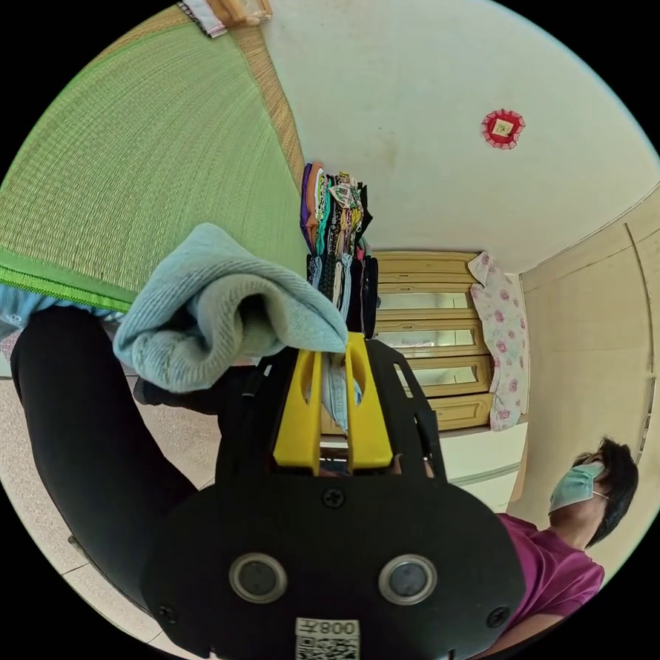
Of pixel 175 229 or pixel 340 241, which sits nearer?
pixel 175 229

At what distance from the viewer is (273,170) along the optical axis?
0.71 meters

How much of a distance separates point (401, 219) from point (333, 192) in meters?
0.97

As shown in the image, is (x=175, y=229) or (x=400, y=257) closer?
(x=175, y=229)

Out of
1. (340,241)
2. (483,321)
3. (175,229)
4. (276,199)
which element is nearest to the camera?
(175,229)

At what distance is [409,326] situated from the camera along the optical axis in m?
2.28

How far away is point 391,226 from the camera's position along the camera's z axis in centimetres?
194.1

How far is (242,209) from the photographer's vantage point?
21.01 inches

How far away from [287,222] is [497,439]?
3.01 meters

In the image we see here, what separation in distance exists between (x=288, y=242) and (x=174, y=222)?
71.9cm

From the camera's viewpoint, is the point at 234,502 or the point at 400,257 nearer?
the point at 234,502

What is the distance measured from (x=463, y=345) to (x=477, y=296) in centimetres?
61.9

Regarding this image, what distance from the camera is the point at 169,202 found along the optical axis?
0.24 metres

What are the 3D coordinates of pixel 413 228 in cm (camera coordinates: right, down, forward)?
(85.3, -106.2, 191.9)

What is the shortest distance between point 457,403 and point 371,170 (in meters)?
2.43

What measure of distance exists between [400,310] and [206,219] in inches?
87.41

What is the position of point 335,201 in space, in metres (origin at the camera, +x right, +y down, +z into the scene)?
(0.031, -0.786, 1.144)

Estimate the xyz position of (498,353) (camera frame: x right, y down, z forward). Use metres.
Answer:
(1.920, 0.240, 1.897)

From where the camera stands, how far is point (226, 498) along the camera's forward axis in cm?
4.2

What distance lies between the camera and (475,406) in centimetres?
198.3

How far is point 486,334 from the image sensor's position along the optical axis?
2.00 meters

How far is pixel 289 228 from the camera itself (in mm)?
964

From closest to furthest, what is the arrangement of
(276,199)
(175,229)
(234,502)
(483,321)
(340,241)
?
(234,502), (175,229), (276,199), (340,241), (483,321)
